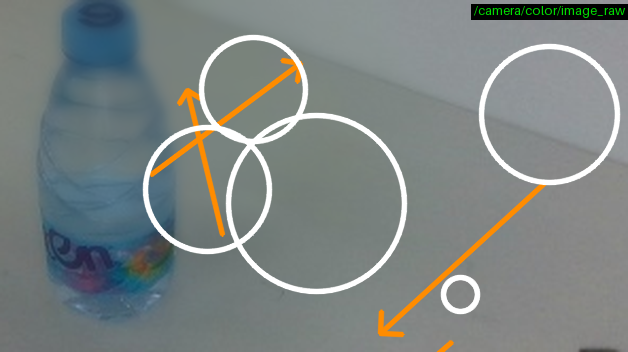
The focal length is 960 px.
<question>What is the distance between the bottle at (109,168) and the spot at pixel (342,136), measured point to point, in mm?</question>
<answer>229 mm</answer>
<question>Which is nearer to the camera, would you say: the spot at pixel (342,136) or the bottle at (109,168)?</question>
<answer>The bottle at (109,168)</answer>
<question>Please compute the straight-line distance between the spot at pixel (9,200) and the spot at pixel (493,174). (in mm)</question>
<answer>290 mm</answer>
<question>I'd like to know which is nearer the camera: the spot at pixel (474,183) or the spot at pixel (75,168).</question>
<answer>The spot at pixel (75,168)</answer>
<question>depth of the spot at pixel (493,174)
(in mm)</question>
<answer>597 mm</answer>
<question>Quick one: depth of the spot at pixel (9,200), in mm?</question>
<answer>544 mm</answer>
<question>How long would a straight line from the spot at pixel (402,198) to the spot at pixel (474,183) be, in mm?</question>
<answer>47 mm</answer>
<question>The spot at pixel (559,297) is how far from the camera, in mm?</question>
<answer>525 mm</answer>
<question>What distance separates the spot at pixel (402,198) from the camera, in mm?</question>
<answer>574 mm</answer>
